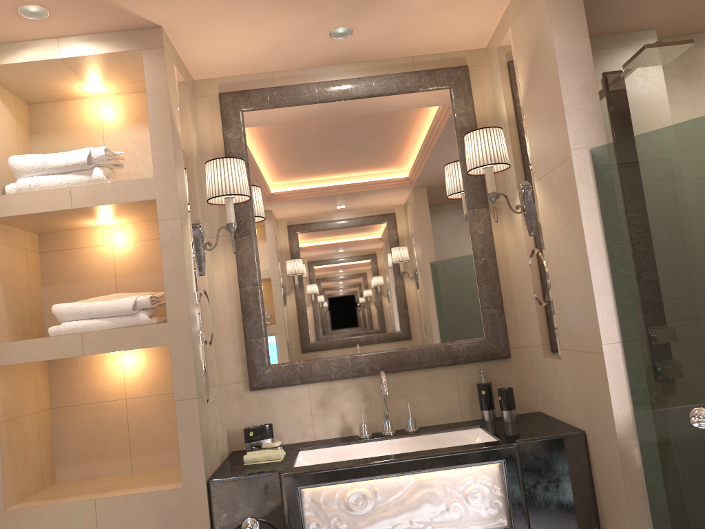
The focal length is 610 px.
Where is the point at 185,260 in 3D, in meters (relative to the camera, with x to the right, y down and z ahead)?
(-0.60, -0.01, 2.19)

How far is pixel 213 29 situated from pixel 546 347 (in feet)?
5.88

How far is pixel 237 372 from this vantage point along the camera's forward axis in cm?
262

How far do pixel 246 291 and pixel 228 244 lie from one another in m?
0.23

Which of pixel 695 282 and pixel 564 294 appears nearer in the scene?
pixel 564 294

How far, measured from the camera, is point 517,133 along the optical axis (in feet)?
8.13

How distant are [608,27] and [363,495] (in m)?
2.25

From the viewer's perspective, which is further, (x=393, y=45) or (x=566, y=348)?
(x=393, y=45)

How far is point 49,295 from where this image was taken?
8.27 feet

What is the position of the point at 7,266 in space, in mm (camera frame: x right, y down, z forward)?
(-1287, 9, 2276)

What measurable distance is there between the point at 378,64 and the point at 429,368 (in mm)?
1383

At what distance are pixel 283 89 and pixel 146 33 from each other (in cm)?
65

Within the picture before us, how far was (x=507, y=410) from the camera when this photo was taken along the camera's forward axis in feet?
8.07

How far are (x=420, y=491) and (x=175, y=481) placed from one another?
2.88ft

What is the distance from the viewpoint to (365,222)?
268 cm

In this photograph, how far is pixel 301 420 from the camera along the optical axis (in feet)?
8.56

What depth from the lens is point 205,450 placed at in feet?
7.03

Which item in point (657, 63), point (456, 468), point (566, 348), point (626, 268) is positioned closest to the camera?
point (456, 468)

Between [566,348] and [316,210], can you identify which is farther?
[316,210]

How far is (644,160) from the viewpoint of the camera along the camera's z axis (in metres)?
4.75

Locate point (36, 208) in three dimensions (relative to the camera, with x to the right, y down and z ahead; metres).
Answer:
(-1.13, -0.20, 2.18)

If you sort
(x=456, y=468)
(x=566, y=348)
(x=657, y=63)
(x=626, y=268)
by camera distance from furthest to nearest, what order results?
1. (x=626, y=268)
2. (x=657, y=63)
3. (x=566, y=348)
4. (x=456, y=468)

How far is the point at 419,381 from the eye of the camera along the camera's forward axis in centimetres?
263
